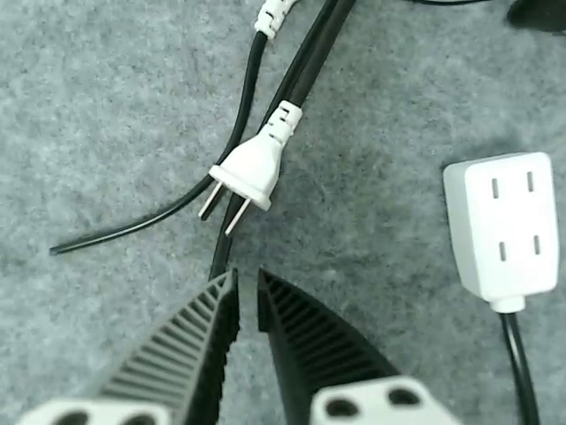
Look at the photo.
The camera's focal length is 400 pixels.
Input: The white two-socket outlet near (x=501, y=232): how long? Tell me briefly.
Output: close to 4.2 centimetres
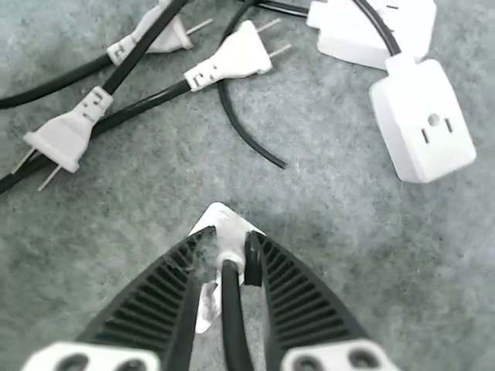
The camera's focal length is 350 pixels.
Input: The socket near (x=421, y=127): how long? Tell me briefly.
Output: close to 5.7 centimetres
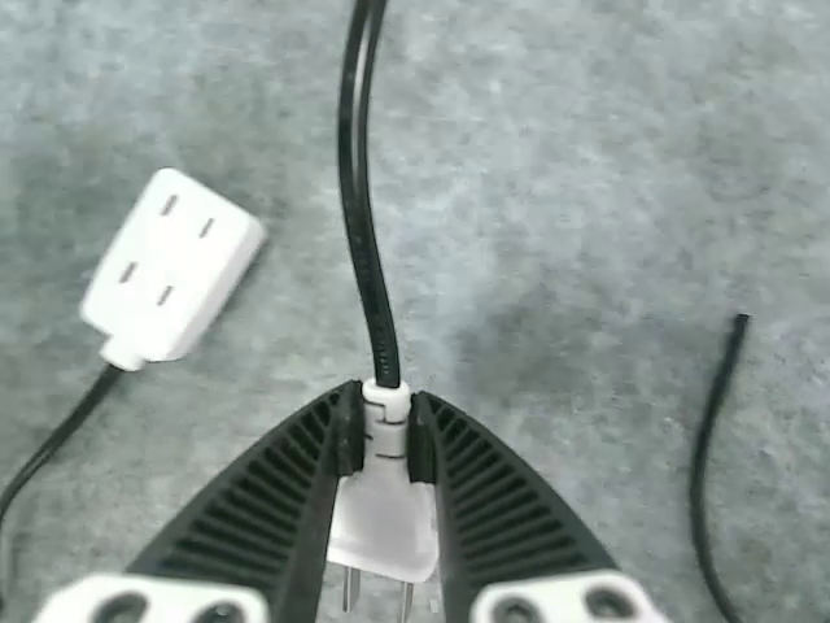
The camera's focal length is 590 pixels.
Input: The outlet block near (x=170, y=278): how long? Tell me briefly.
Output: close to 5.9 centimetres
